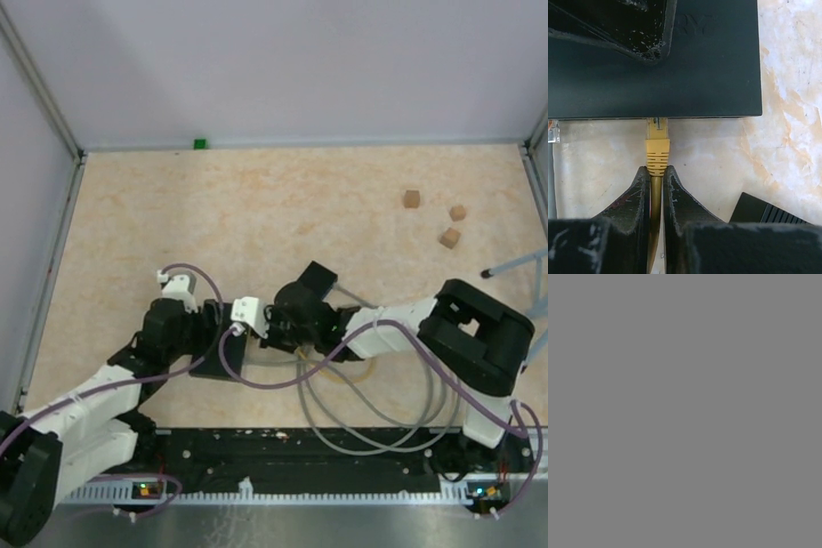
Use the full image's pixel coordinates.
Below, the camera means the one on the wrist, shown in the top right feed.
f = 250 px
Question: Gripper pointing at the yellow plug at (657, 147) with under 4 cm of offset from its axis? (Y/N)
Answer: Y

